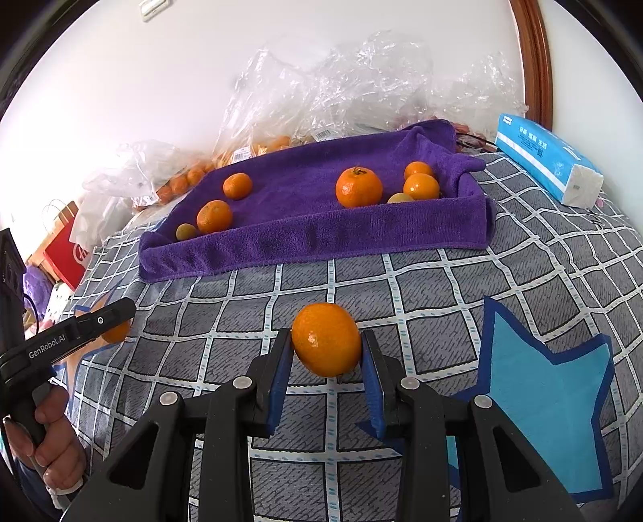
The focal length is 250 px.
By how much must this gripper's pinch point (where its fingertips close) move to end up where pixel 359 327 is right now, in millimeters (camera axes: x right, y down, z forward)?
(19, -4, 16)

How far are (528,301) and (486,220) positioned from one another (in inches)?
3.08

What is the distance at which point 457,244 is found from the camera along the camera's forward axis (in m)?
0.166

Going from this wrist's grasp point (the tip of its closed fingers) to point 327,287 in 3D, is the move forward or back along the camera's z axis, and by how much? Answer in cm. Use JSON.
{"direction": "forward", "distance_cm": 4.7}

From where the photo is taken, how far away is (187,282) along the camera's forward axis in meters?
0.214

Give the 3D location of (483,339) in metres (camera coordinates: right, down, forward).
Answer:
(0.090, 0.038, 0.118)

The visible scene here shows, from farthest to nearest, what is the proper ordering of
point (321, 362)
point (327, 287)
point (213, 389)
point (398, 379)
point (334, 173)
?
point (334, 173) > point (327, 287) > point (213, 389) > point (321, 362) > point (398, 379)

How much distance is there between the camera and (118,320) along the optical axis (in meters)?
0.143

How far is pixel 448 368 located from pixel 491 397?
0.030 meters

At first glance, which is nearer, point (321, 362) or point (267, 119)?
point (321, 362)

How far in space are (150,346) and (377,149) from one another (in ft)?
1.153

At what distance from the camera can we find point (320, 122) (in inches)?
13.29

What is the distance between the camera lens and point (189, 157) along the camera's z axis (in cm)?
42.2

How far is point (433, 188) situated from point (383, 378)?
17.7cm

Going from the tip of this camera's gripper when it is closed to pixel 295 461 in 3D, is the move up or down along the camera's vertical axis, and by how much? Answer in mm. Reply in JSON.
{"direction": "down", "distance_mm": 51}

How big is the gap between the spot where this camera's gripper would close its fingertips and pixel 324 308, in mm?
28

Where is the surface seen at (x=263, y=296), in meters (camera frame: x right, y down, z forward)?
(-0.047, 0.018, 0.183)

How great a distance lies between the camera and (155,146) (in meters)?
0.347

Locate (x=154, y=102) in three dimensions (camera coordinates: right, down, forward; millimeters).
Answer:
(-412, -411, 379)

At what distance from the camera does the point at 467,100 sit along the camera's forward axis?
30.5 cm

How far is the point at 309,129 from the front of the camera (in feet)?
1.136

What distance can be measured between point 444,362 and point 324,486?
8.8 cm

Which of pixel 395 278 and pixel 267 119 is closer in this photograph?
pixel 395 278

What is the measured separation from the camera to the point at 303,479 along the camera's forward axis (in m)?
0.084

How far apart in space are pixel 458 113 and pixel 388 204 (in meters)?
0.336

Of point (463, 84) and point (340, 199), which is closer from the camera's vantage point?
point (340, 199)

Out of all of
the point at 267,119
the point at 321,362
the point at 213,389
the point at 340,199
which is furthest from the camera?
the point at 267,119
